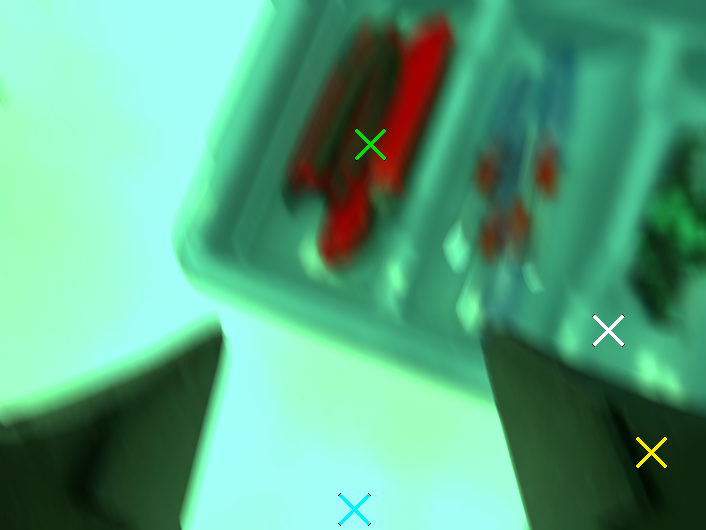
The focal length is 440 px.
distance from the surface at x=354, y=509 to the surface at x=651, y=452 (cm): 30.0
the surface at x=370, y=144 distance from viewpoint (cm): 32.2
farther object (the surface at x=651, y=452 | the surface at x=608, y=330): surface at x=608, y=330
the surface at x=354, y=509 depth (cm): 32.0
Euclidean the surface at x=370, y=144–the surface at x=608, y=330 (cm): 21.7
